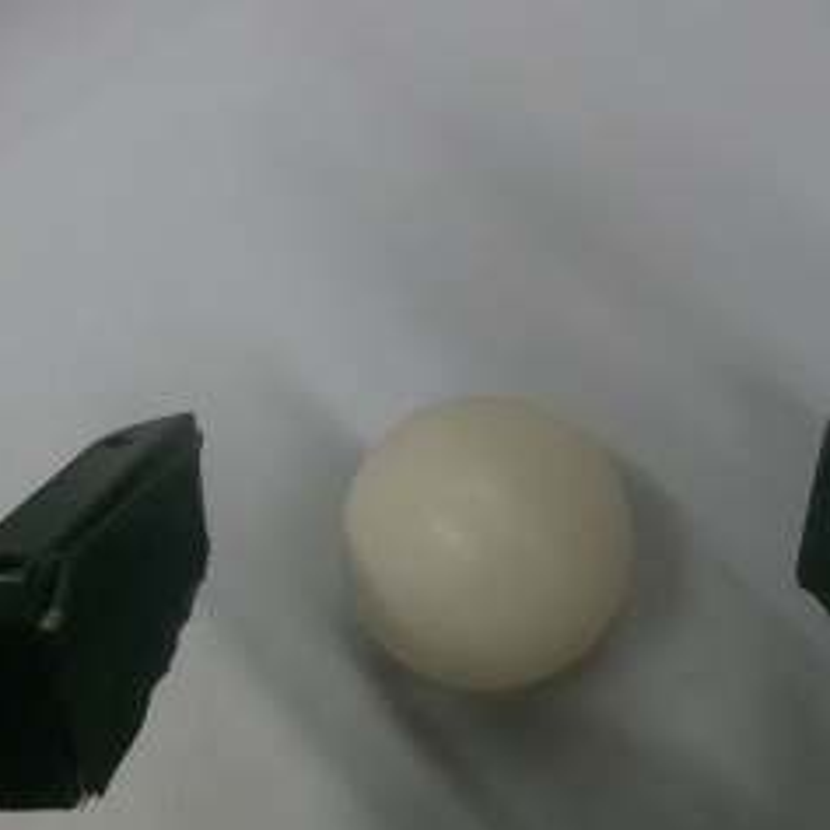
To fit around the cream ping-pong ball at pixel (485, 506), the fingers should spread 36 millimeters.
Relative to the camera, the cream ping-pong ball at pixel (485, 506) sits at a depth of 89 millimeters.
